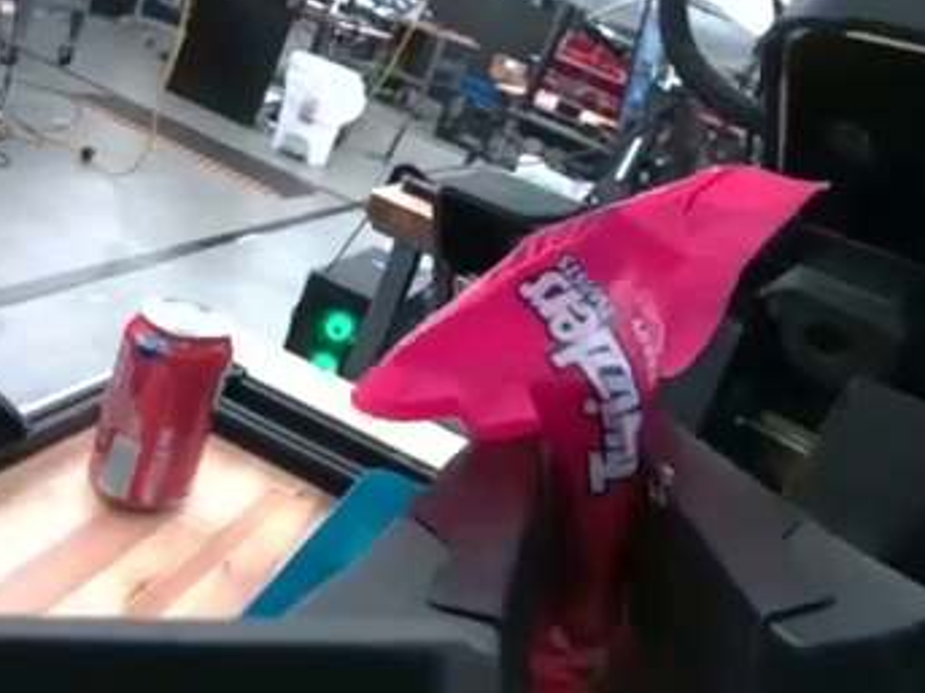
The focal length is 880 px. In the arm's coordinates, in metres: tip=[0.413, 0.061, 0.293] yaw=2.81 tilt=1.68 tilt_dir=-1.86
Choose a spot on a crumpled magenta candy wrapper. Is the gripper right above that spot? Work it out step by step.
Crumpled magenta candy wrapper: at (581, 389)
Going straight down, the gripper lands at: (588, 451)
Offset right in the image ~ -0.008 m
Offset up in the image ~ -0.021 m (measured in the arm's xy plane; from this camera angle, the point appears above the landing spot)
Image right, in the arm's axes = (cos(yaw), sin(yaw)) = (cos(2.81), sin(2.81)) = (-0.946, 0.326)
Image up, in the arm's axes = (-sin(yaw), cos(yaw)) = (-0.326, -0.946)
Move = offset right * image right + offset up * image up = -0.008 * (-0.946, 0.326) + (-0.021) * (-0.326, -0.946) = (0.014, 0.017) m
Target = tip + move = (0.413, 0.061) + (0.014, 0.017) = (0.427, 0.078) m
Length of the move = sqrt(0.014**2 + 0.017**2) = 0.022 m
Lined up (within 0.02 m)? 0.022 >= 0.02, so no
